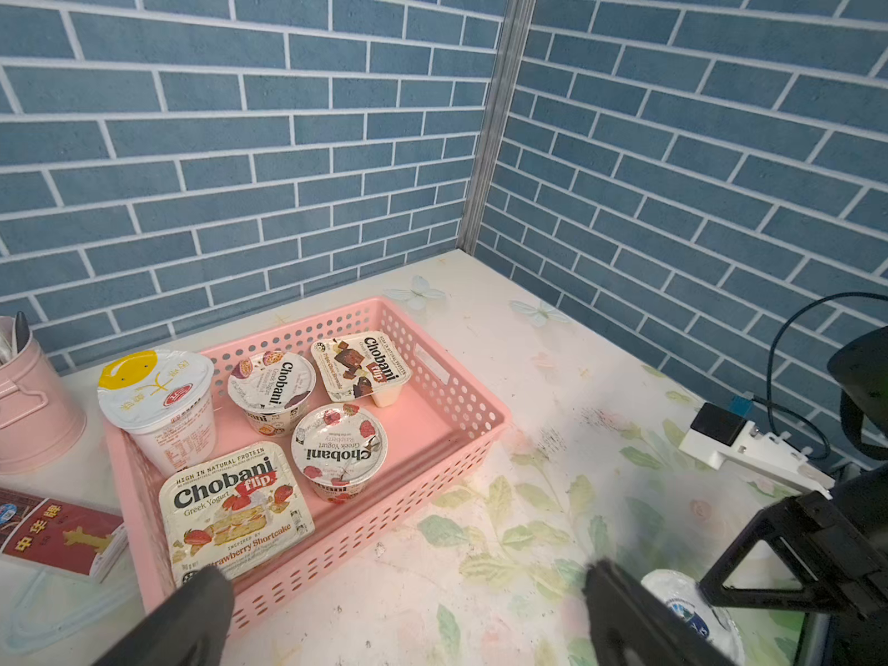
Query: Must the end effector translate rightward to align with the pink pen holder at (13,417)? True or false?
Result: false
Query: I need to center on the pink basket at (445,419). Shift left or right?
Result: right
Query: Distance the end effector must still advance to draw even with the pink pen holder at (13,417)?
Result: 21.8 cm
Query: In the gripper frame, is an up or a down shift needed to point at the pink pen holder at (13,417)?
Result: down
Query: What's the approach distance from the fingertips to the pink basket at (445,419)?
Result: 32.4 cm
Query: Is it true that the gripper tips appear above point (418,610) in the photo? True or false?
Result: true
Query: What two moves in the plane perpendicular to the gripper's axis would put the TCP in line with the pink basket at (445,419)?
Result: 5.0 cm right, 19.2 cm down
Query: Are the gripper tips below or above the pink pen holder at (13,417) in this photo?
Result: below
